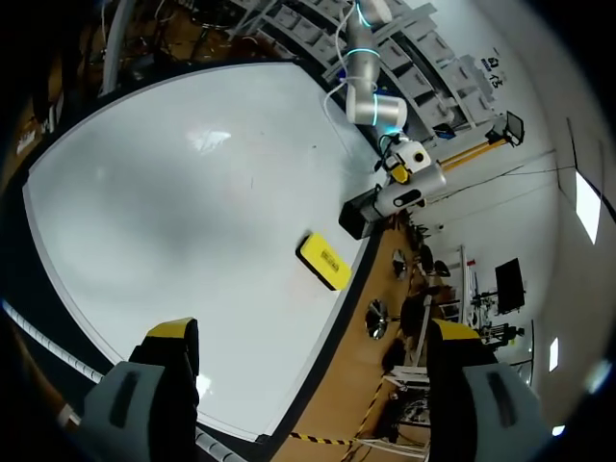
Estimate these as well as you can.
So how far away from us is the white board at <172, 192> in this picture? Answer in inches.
It's about 9.1 inches away.
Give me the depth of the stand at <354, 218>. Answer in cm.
46.4 centimetres, roughly.
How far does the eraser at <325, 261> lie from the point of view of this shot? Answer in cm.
Around 34.6 centimetres.
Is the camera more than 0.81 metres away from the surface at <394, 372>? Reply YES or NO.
YES
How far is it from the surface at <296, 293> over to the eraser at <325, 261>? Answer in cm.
Around 7.3 centimetres, point to point.
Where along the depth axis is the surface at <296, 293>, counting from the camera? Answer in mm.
That's 321 millimetres.
